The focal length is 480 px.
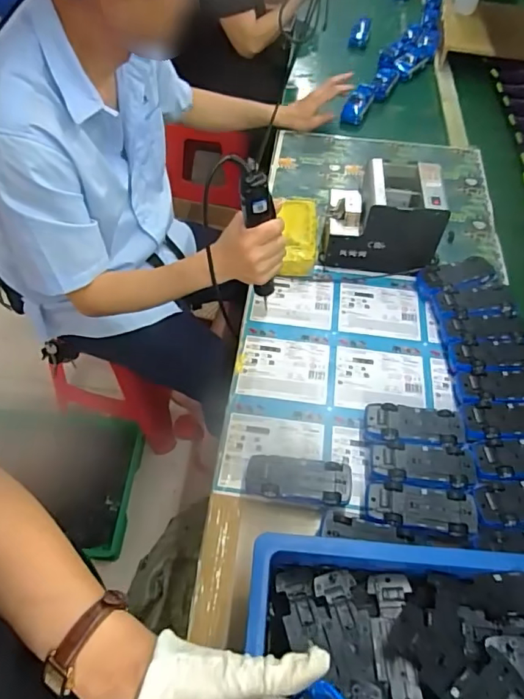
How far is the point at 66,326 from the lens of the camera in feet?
3.130

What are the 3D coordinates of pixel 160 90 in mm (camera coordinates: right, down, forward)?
(-191, -485, 905)

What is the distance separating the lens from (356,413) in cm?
68.7

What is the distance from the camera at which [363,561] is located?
482 millimetres

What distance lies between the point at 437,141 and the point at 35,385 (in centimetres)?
134.4

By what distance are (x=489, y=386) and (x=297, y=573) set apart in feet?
1.238

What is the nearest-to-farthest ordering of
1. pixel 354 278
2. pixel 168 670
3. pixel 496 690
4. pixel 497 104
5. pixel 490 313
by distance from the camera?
pixel 168 670, pixel 496 690, pixel 490 313, pixel 354 278, pixel 497 104

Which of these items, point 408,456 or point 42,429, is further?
point 42,429

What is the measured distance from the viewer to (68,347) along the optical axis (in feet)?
3.356

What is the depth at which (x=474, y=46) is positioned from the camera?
1287 millimetres

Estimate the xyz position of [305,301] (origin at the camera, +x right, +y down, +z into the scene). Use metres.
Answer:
(0.073, -0.081, 0.812)

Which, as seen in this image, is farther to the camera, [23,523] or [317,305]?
[317,305]

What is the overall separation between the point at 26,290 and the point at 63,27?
448 millimetres

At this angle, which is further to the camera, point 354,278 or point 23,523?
point 354,278

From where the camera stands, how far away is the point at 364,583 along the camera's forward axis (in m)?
0.505

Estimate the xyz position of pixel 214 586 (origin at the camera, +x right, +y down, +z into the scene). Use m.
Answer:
(-0.055, 0.270, 0.552)

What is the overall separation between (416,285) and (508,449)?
0.318 meters

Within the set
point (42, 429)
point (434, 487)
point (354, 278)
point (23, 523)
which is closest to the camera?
point (23, 523)

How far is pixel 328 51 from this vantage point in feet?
4.385

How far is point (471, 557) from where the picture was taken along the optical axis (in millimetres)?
477

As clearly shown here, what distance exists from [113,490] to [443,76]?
1382mm

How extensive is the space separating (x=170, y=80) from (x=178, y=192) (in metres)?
0.882

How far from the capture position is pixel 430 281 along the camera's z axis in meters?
0.802
